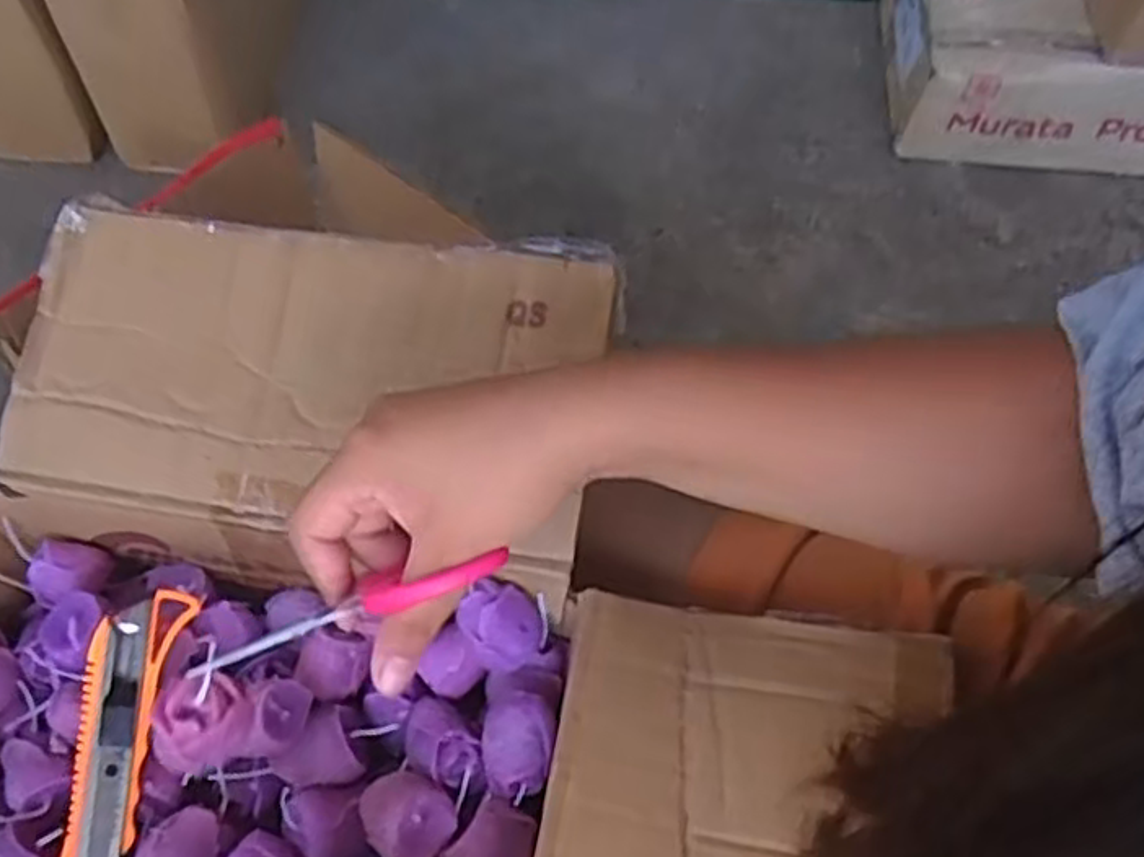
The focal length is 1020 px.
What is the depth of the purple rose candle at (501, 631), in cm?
47.5
